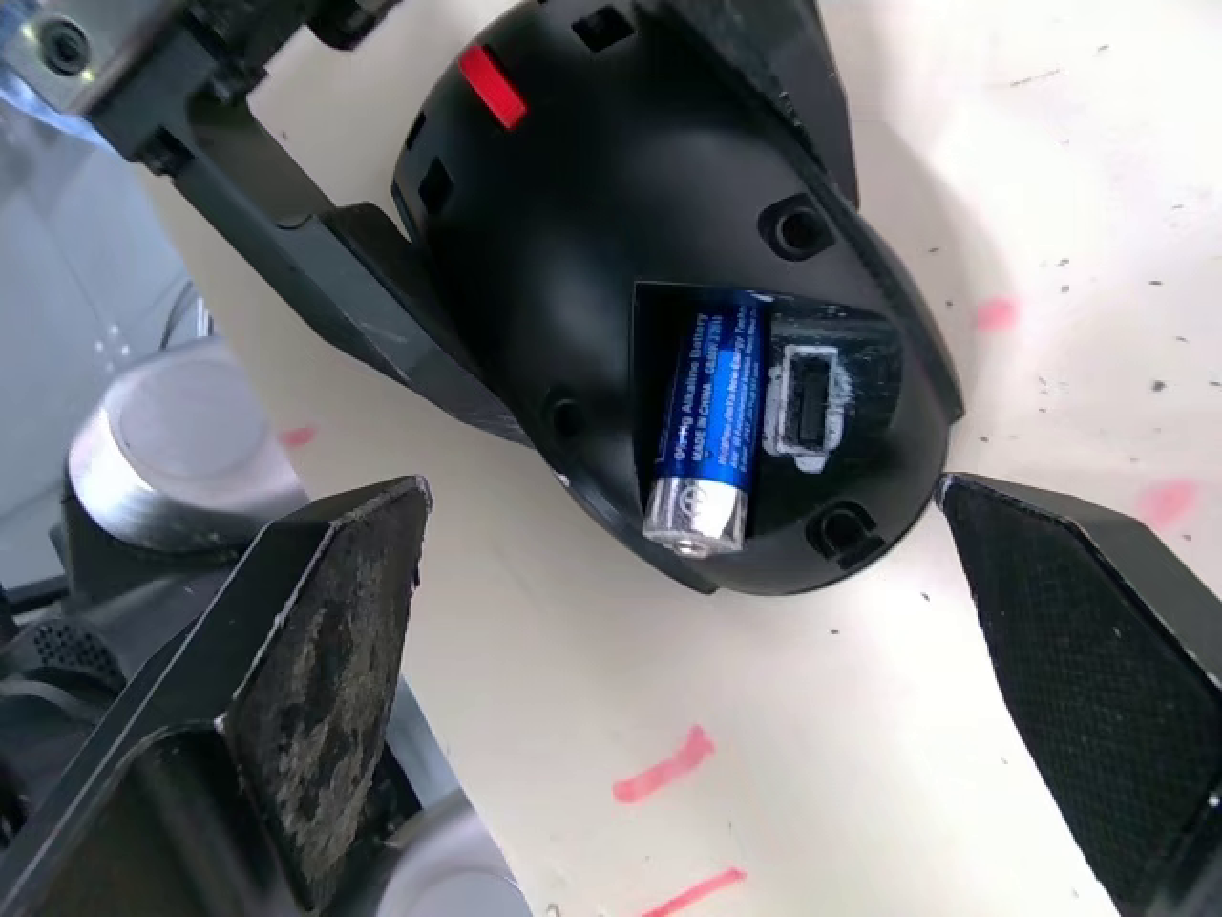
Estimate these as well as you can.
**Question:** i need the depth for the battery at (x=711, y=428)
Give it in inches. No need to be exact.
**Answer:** 5 in

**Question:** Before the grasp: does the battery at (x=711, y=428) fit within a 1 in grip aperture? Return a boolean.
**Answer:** True

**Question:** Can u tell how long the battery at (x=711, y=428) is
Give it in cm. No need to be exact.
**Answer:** 4 cm

